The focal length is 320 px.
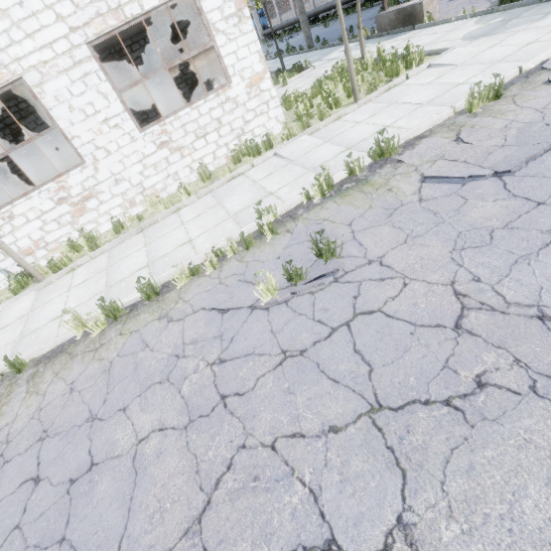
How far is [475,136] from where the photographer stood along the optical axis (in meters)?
5.43

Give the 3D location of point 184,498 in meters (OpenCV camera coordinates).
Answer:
(-0.82, 1.98, 2.76)

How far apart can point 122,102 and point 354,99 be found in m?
6.32

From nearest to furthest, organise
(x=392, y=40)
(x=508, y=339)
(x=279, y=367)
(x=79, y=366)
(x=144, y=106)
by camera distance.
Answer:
(x=508, y=339) → (x=279, y=367) → (x=79, y=366) → (x=392, y=40) → (x=144, y=106)

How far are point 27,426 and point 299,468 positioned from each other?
395cm

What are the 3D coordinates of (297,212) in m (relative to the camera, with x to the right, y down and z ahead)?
(0.38, -1.14, 5.81)

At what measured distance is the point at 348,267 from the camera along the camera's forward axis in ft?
13.9

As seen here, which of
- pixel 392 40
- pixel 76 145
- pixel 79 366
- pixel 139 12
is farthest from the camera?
pixel 392 40

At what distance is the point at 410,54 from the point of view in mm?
9509

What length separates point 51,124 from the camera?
48.1ft

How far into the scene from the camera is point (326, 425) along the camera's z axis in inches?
111

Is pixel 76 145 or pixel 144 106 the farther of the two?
pixel 144 106

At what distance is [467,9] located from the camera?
497 inches

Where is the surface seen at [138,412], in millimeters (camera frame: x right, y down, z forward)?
(-1631, 1625, 3672)

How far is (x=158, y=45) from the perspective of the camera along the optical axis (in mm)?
14971

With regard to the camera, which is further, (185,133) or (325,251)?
(185,133)

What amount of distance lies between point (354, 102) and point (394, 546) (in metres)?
9.96

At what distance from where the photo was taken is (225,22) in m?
8.06

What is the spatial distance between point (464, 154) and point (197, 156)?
22.5ft

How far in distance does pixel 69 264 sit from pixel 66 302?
188cm

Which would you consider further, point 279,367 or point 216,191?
point 216,191

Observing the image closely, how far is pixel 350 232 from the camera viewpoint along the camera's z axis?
4.78m

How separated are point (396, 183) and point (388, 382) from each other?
11.8 ft
